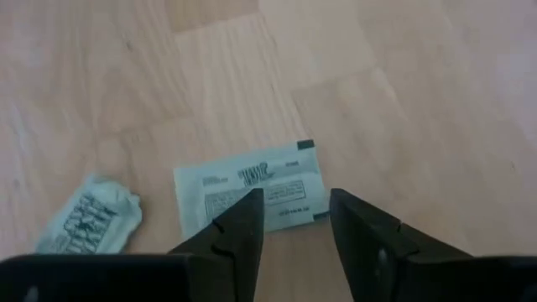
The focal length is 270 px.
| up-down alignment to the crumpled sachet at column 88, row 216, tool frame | down: 8 mm |
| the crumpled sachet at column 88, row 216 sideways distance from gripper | left: 86 mm |
